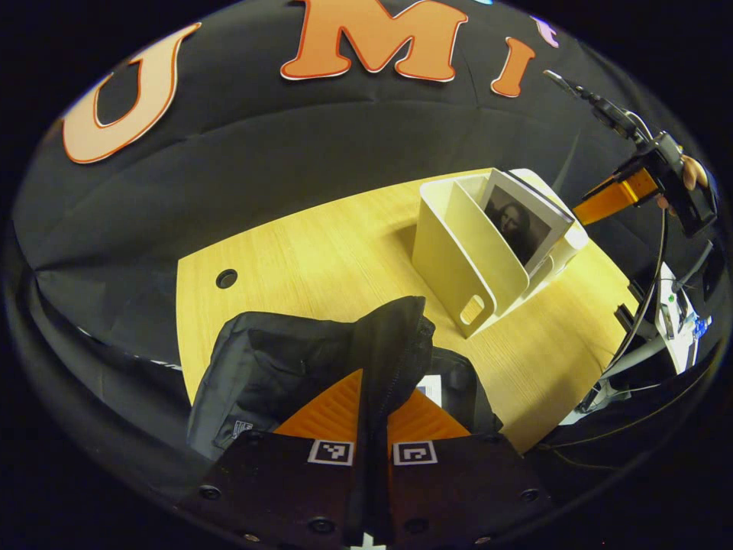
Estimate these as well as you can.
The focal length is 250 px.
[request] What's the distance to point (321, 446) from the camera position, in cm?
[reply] Relative to the camera, point (321, 446) sits at a depth of 6.0 cm.
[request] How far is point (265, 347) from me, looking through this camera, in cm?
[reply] Along the camera's viewing axis, point (265, 347) is 32.8 cm out.
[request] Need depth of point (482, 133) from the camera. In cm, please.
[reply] From the lens, point (482, 133) is about 53.3 cm away.
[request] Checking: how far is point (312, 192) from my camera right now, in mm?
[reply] From the lens, point (312, 192) is about 562 mm away.
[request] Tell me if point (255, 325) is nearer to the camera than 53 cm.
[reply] Yes.
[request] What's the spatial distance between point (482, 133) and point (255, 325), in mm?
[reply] The direct distance between point (482, 133) and point (255, 325) works out to 773 mm.
